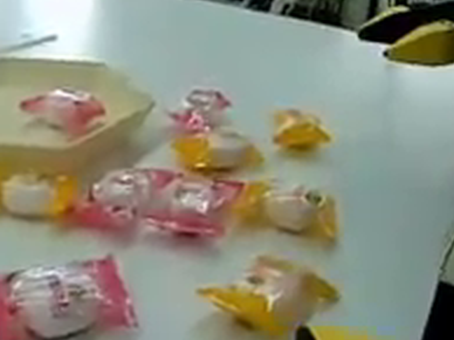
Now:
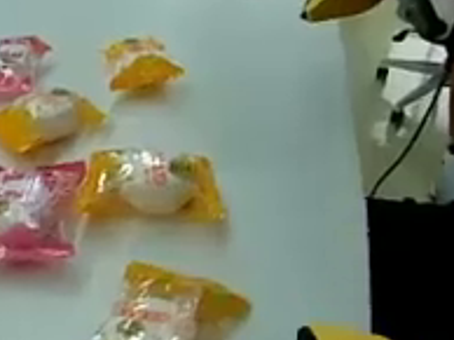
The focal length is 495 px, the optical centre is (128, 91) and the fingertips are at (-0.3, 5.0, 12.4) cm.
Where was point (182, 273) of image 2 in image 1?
[295, 265]
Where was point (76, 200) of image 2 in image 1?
[233, 205]
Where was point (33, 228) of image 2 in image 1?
[201, 213]
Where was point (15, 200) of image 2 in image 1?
[190, 193]
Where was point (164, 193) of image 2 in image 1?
[297, 215]
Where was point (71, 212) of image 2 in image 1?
[229, 210]
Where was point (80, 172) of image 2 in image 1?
[239, 189]
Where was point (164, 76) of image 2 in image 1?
[316, 140]
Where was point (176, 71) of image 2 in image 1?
[326, 138]
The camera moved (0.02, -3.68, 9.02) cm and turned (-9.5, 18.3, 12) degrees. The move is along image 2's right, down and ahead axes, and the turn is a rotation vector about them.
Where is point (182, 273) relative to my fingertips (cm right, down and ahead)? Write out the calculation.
In image 1: (295, 265)
Lens distortion: noticeable, but triangulation still works here
Without the rotation = (295, 265) rotated by (9.5, -18.3, -12) degrees = (150, 151)
Disparity in y = 151 - 273 = -122 px
Pixels from centre = 151 - 91 = 60 px
Depth = (focal length * move down - pixels from centre * move ahead) / disparity = (495 * (-3.68) - 60 * 9.02) / (-122) = (-1821.6 - 541.2) / (-122) = -2362.8 / (-122) = 19.4 cm
Right of the camera: about 2.2 cm
Down from the camera: about 7.4 cm
Offset = (right, down, depth) - fingertips = (2.2, 7.4, 19.4) - (-0.3, 5.0, 12.4) = (2.5, 2.4, 7.0) cm
Would closing now pinch that exact spot? no
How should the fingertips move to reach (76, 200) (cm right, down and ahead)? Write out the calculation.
In image 1: (233, 205)
Lens distortion: small
Without the rotation = (233, 205) rotated by (9.5, -18.3, -12) degrees = (85, 113)
Disparity in y = 113 - 200 = -87 px
Pixels from centre = 113 - 91 = 22 px
Depth = (focal length * move down - pixels from centre * move ahead) / disparity = (495 * (-3.68) - 22 * 9.02) / (-87) = (-1821.6 - 198.44) / (-87) = -2020.04 / (-87) = 23.2 cm
Right of the camera = (x - centre x) * depth / focal length = (76 - 128) * 23.2 / 495 = -2.4 cm
Down from the camera = (y - centre y) * depth / focal length = (200 - 91) * 23.2 / 495 = 5.1 cm
Offset = (right, down, depth) - fingertips = (-2.4, 5.1, 23.2) - (-0.3, 5.0, 12.4) = (-2.1, 0.1, 10.8) cm
Would closing now pinch that exact spot? no
